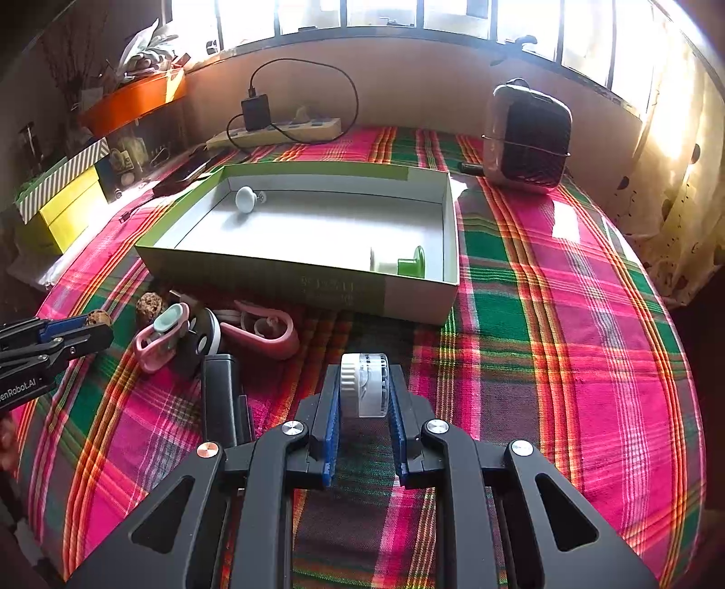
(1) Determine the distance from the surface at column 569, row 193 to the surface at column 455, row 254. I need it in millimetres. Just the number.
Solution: 345
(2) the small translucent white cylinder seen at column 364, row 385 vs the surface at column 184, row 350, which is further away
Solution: surface at column 184, row 350
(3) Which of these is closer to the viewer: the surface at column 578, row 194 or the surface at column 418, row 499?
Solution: surface at column 418, row 499
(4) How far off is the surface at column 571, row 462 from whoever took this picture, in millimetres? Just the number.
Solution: 99
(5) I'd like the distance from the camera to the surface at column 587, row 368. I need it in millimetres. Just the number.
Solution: 135
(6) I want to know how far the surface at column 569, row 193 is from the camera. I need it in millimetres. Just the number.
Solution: 315
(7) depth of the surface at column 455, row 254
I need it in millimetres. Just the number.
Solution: 150
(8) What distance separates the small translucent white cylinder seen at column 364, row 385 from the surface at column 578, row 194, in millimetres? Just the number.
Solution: 458
